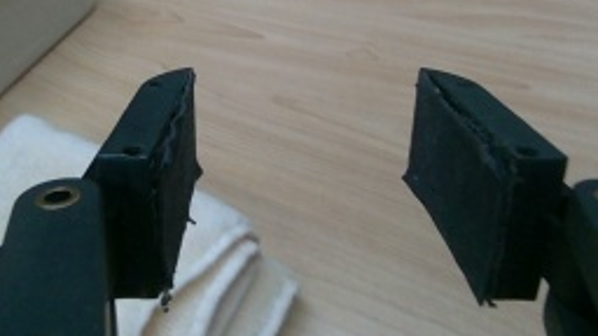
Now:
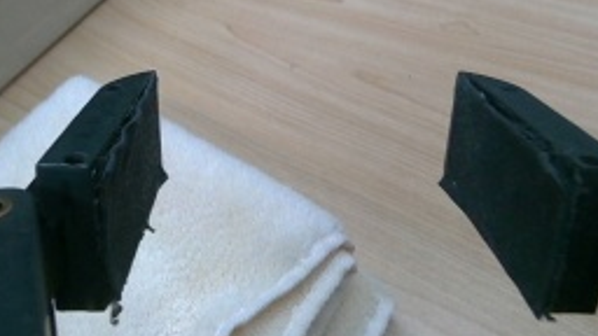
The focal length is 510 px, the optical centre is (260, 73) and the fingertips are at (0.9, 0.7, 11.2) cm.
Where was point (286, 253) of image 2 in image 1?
[200, 243]
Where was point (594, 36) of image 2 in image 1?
[471, 54]
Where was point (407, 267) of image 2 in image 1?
[315, 257]
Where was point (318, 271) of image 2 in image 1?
[226, 257]
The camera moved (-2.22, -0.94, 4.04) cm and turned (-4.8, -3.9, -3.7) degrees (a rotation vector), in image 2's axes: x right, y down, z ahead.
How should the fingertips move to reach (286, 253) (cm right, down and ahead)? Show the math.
Same point in image 1: (200, 243)
Lens distortion: small
Corrected for the turn = (200, 243) rotated by (4.8, 3.9, 3.7) degrees = (227, 193)
Shift in y = 193 - 253 = -60 px
Pixels from centre = 193 - 73 = 120 px
Depth = (focal length · move down - pixels from centre · move ahead) / shift = (510 · (-0.94) - 120 · 4.04) / (-60) = (-479.4 - 484.8) / (-60) = -964.2 / (-60) = 16.1 cm
Right of the camera = (x - centre x) · depth / focal length = (286 - 260) · 16.1 / 510 = 0.8 cm
Down from the camera = (y - centre y) · depth / focal length = (253 - 73) · 16.1 / 510 = 5.7 cm
Offset = (right, down, depth) - fingertips = (0.8, 5.7, 16.1) - (0.9, 0.7, 11.2) = (-0.1, 5.0, 4.9) cm
Between the fingers? no
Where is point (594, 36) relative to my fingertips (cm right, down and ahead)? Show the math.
Same point in image 1: (471, 54)
Lens distortion: small
Corrected for the turn = (471, 54) rotated by (4.8, 3.9, 3.7) degrees = (516, 25)
Shift in x = 516 - 594 = -78 px
Pixels from centre = 516 - 260 = 256 px
Depth = (focal length · move right - pixels from centre · move ahead) / shift = (510 · (-2.22) - 256 · 4.04) / (-78) = (-1132.2 - 1034.24) / (-78) = -2166.44 / (-78) = 27.8 cm
Right of the camera ≈ 18.4 cm
Down from the camera ≈ -2.1 cm
Offset = (right, down, depth) - fingertips = (18.4, -2.1, 27.8) - (0.9, 0.7, 11.2) = (17.5, -2.8, 16.6) cm
Between the fingers? no
